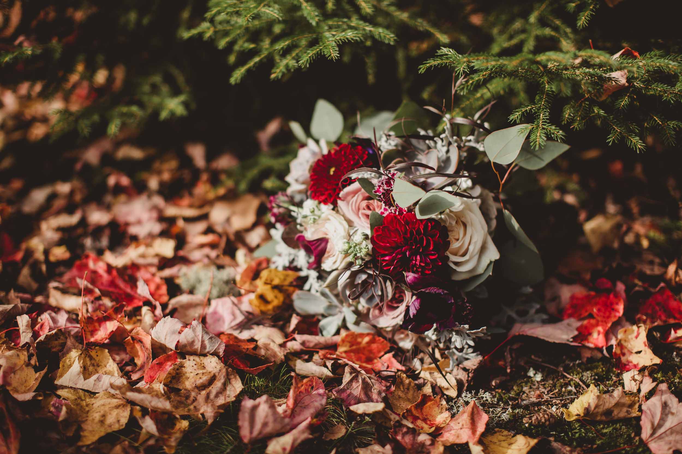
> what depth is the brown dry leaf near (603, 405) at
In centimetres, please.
Approximately 45.5 centimetres.
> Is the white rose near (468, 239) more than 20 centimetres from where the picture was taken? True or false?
True.
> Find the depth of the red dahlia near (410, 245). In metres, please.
Approximately 0.452 metres.
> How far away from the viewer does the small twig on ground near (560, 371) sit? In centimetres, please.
Approximately 52.9 centimetres.
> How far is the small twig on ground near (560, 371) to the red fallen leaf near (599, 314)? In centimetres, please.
Approximately 8.1 centimetres.
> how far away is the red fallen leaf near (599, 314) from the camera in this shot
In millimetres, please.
Approximately 543 millimetres.
